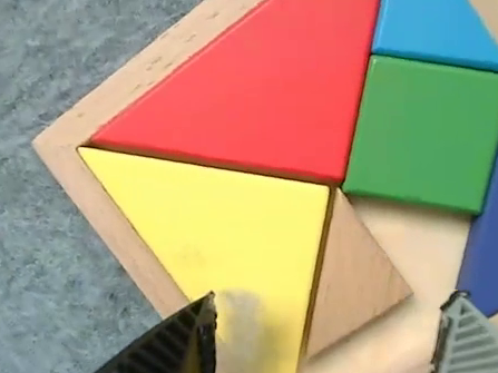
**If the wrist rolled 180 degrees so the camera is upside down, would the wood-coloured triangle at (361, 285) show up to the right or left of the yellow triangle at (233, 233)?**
left

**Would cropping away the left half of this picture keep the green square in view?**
yes

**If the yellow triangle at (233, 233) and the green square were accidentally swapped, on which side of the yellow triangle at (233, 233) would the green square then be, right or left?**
left

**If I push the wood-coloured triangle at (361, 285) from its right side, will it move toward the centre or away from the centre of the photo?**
toward the centre

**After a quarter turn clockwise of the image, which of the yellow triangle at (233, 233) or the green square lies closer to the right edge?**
the green square

